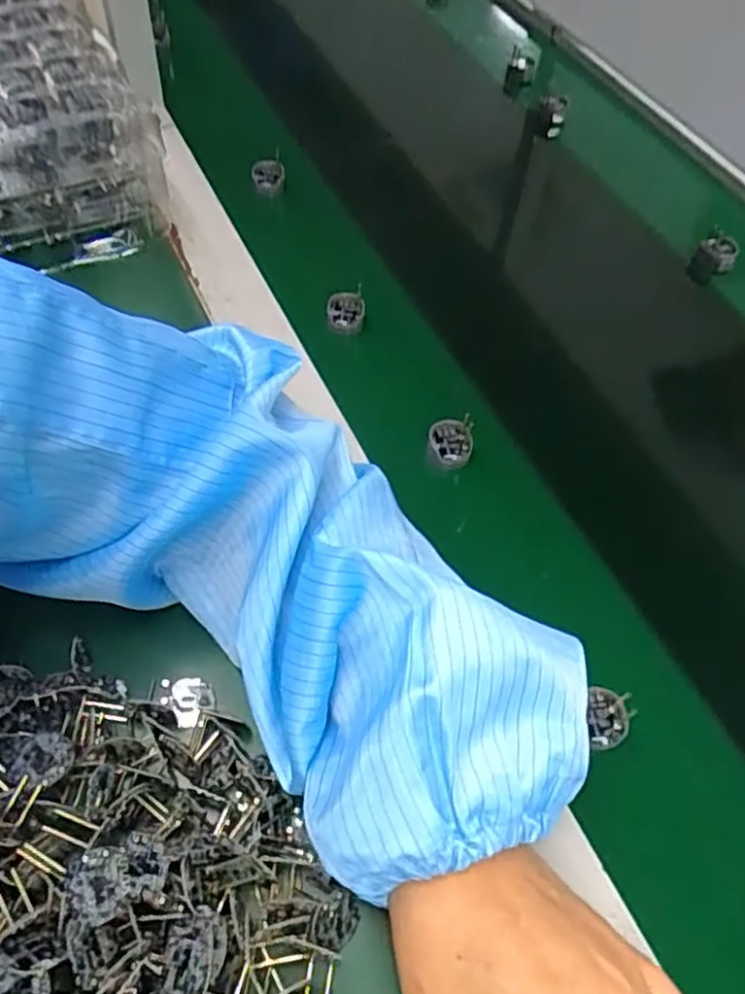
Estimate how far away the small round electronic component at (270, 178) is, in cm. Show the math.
Opposite edges: (268, 158), (268, 197)
True span ≈ 3.2 cm
Span in the image = 197 − 158 = 39 px
Focal length ≈ 710 px
Depth = focal length × true span ÷ span in the image = 710 × 3.2 ÷ 39 = 58.3 cm
